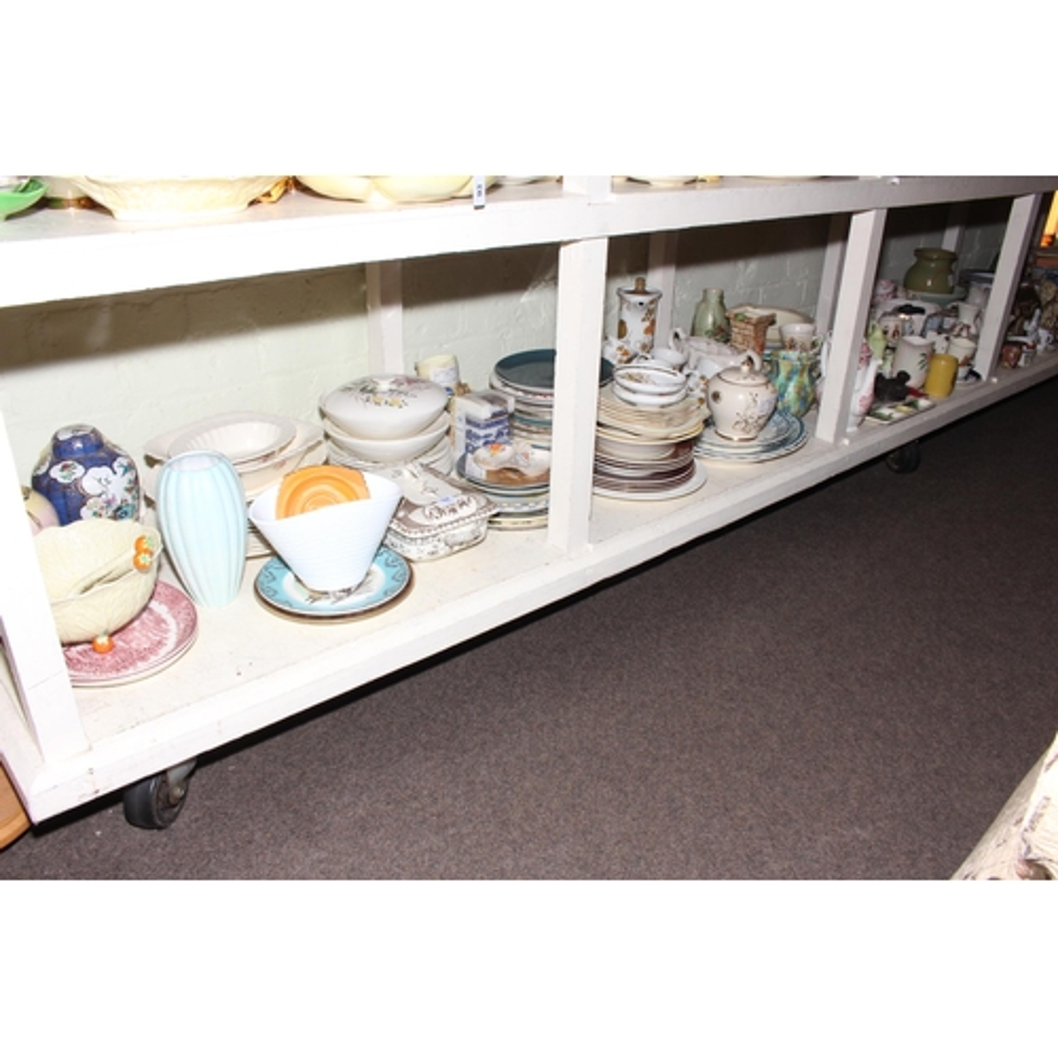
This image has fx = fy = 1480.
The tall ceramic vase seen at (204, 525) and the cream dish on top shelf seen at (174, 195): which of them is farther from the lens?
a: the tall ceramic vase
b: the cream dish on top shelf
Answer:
a
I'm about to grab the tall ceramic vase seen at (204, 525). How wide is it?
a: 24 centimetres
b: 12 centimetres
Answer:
b
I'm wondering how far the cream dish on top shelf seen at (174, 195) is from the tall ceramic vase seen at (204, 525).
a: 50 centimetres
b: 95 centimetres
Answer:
a
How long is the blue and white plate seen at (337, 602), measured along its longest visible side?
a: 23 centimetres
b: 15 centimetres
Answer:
a
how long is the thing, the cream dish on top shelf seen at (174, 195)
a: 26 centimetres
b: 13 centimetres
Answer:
a
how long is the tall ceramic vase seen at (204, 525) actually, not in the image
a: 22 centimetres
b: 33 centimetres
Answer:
a
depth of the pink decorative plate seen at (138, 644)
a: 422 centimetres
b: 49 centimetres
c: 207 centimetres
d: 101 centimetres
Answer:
c
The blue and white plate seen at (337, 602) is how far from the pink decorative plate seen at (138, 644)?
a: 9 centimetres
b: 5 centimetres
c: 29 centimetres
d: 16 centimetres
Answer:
c
